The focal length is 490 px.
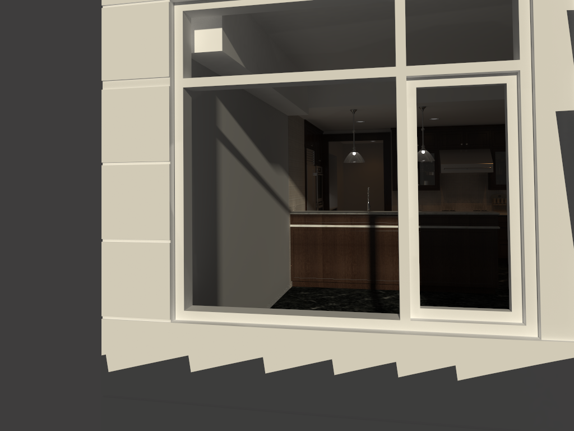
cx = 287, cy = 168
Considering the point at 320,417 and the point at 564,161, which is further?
the point at 320,417

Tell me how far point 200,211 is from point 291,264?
11.4ft

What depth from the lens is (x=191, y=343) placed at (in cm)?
330

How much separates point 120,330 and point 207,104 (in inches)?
73.8

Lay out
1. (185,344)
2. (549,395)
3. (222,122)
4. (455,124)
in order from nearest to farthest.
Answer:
(549,395)
(185,344)
(222,122)
(455,124)

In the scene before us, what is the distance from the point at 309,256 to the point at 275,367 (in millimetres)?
3990

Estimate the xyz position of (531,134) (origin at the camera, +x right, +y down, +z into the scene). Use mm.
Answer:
(1473, -203, 2986)

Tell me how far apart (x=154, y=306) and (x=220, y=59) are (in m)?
1.90

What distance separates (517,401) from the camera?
9.49 feet

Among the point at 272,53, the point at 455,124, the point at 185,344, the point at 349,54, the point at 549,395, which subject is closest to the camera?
the point at 549,395

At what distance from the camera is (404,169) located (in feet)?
10.3

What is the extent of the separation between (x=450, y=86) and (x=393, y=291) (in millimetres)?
4316

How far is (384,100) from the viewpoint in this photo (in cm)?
688

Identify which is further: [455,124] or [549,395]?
[455,124]

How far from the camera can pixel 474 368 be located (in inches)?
116

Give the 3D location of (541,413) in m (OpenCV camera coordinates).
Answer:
(1.48, 1.42, 2.87)

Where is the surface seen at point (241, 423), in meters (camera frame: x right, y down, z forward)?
(-0.30, 1.66, 3.21)

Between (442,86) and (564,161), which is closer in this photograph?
(564,161)

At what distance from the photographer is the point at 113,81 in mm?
3485

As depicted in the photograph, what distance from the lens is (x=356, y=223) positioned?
7.00m

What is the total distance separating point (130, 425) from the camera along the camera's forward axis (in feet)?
11.1

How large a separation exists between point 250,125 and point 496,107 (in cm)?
398

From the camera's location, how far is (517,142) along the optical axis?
3.06 metres
